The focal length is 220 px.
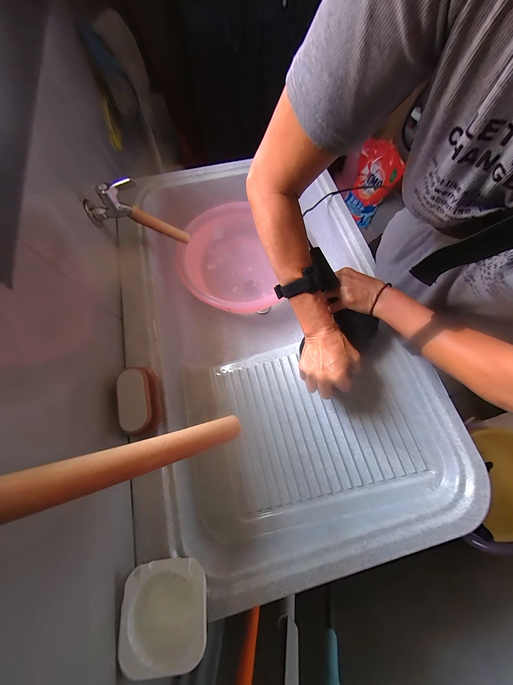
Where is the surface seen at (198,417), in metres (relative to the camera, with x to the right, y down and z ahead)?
(-0.118, 0.152, 0.454)

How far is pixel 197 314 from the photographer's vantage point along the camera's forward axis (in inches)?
25.72

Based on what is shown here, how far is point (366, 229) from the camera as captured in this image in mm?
1599

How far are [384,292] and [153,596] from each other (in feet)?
1.708

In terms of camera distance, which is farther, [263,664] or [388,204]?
[388,204]

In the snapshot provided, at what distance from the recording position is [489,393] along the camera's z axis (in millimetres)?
246

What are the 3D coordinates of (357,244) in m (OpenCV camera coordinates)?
(0.235, -0.227, 0.519)

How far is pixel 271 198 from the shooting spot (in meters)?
0.263

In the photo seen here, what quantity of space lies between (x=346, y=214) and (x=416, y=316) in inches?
13.86

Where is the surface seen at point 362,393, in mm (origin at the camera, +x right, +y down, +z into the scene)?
(212, 103, 447)

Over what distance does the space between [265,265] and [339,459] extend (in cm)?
54.1

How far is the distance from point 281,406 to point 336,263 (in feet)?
1.313

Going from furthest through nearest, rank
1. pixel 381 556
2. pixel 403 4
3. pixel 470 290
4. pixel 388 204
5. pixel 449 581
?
pixel 388 204, pixel 449 581, pixel 381 556, pixel 470 290, pixel 403 4

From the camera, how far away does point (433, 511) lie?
0.346 metres

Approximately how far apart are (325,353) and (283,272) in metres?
0.135

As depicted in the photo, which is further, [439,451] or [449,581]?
[449,581]

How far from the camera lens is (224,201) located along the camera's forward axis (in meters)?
0.667

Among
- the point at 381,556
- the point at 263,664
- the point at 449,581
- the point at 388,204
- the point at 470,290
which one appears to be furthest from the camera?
the point at 388,204

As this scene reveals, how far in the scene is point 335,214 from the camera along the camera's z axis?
1.841 feet

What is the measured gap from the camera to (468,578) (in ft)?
1.905

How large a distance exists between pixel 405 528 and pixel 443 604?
1.623 ft

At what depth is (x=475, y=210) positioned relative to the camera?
0.597 ft

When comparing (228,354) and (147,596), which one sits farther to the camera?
(228,354)
